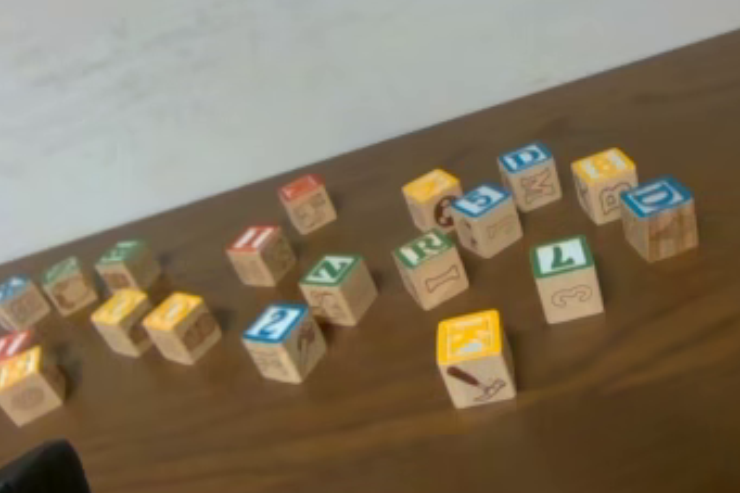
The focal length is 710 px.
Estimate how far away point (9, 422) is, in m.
0.435
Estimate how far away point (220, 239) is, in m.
0.561
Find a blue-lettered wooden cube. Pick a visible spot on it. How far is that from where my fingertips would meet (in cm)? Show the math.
Where the fingertips would meet: at (421, 490), depth ≈ 9.5 cm
Blue-lettered wooden cube: at (658, 203), depth ≈ 37.1 cm
Forward = object depth - fingertip depth = 37.1 - 9.5 = 27.6 cm
Right of the fingertips ≈ 12.5 cm
Down from the fingertips ≈ -5.0 cm
Distance = √(forward² + right² + down²) = √(27.6² + 12.5² + (-5.0)²) = 30.7 cm
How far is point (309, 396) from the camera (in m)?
0.374
